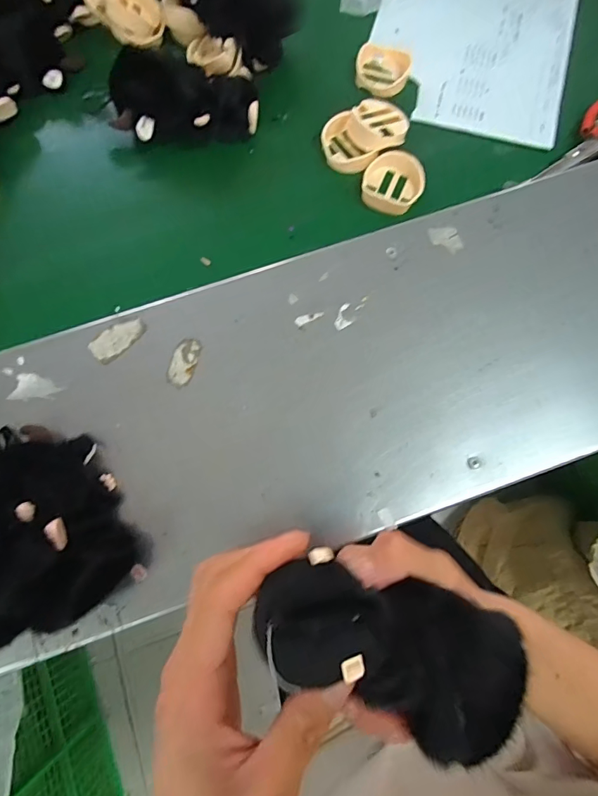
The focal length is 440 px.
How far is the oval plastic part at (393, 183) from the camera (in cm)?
42.7
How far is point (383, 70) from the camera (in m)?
0.46
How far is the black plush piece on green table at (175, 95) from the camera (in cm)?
41.5
